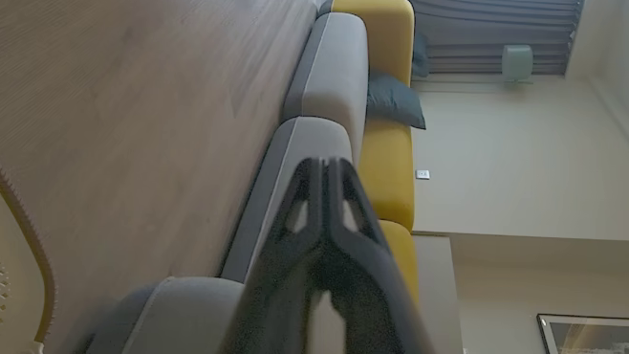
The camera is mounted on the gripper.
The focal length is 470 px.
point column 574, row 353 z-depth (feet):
7.6
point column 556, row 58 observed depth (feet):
12.1
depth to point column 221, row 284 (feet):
2.8
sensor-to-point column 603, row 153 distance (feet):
9.9
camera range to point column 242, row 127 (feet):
5.2
